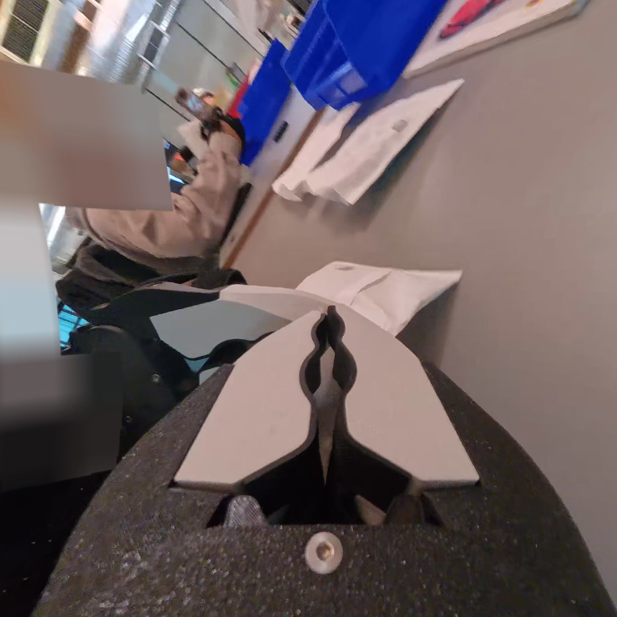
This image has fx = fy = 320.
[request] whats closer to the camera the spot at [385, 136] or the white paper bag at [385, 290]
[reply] white paper bag at [385, 290]
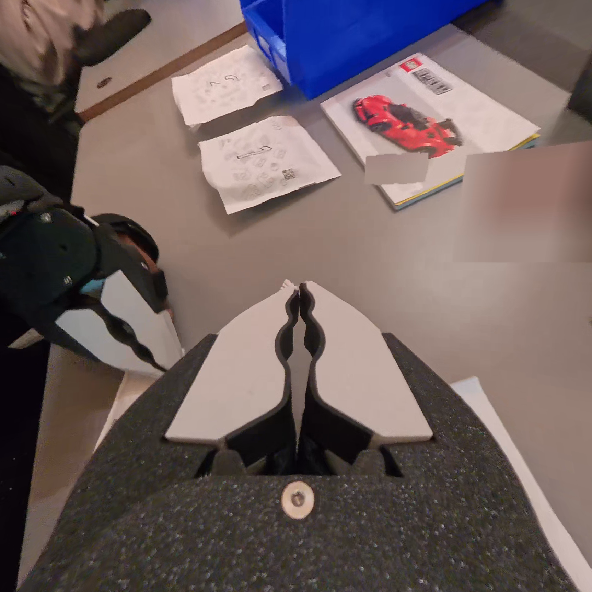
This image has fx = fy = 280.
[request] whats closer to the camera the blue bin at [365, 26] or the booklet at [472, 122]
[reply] booklet
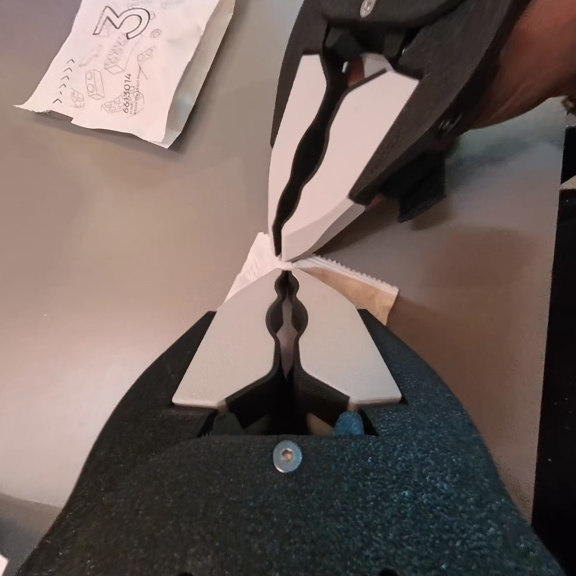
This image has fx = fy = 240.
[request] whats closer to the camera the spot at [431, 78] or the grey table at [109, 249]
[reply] spot at [431, 78]
